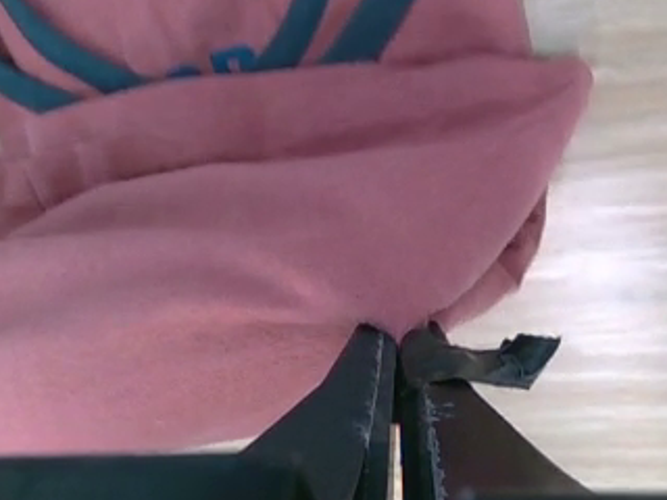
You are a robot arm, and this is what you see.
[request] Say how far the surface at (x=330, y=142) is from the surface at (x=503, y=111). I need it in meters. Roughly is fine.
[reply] ~0.07 meters
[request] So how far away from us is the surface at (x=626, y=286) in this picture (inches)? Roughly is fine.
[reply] About 12 inches from the camera.
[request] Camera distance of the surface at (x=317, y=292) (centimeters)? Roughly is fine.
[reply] Maybe 21 centimeters.
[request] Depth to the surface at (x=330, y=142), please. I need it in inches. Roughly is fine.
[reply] Roughly 12 inches.
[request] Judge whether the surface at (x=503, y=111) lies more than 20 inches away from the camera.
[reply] No.
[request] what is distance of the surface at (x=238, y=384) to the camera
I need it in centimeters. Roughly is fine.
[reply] 22 centimeters, roughly.
